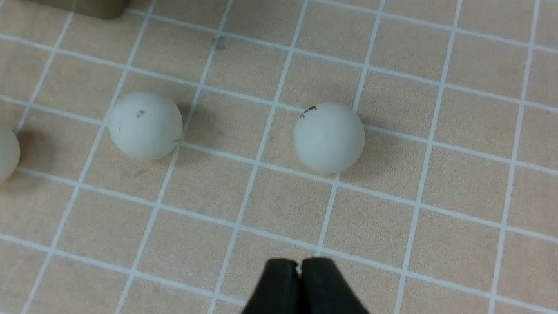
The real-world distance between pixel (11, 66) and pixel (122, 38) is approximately 7 cm.
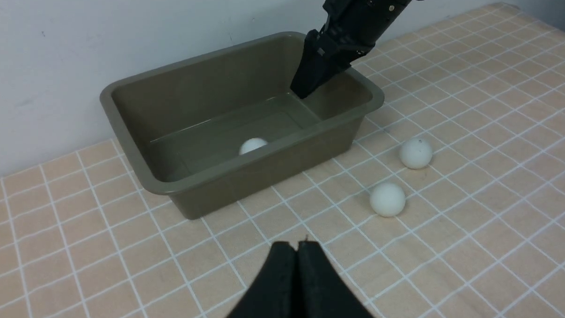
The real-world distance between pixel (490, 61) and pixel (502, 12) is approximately 23 cm.
